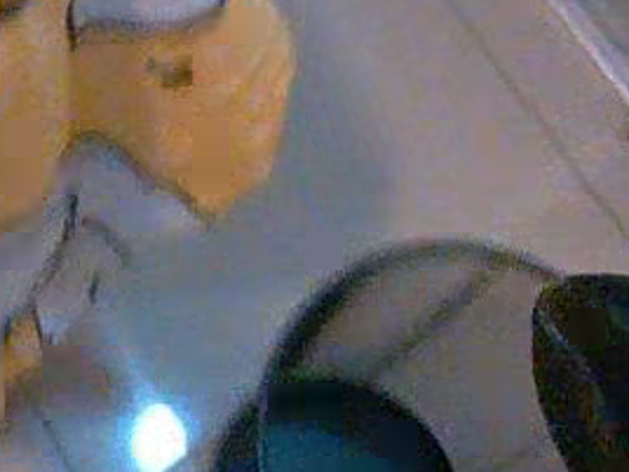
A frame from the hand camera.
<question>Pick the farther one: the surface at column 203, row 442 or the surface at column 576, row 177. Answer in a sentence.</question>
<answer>I think the surface at column 576, row 177.</answer>
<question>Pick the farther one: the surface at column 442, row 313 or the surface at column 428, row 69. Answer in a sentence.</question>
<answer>I think the surface at column 428, row 69.</answer>
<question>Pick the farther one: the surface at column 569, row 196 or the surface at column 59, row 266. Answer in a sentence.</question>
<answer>I think the surface at column 569, row 196.</answer>
